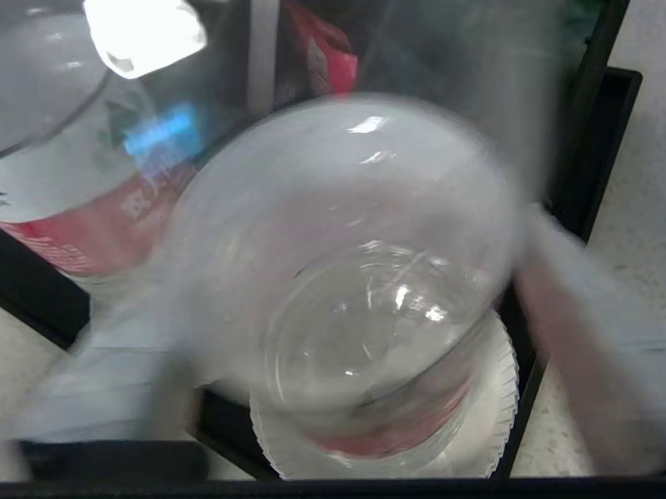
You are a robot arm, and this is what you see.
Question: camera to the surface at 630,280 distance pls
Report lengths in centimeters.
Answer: 19.4 cm

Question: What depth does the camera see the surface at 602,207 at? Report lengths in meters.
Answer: 0.213 m

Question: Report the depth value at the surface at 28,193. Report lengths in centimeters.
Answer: 11.8 cm

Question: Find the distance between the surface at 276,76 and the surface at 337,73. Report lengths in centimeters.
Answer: 3.7 cm

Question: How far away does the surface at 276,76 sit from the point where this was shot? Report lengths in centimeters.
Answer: 21.8 cm

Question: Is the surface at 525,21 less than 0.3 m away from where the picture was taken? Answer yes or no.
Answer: yes

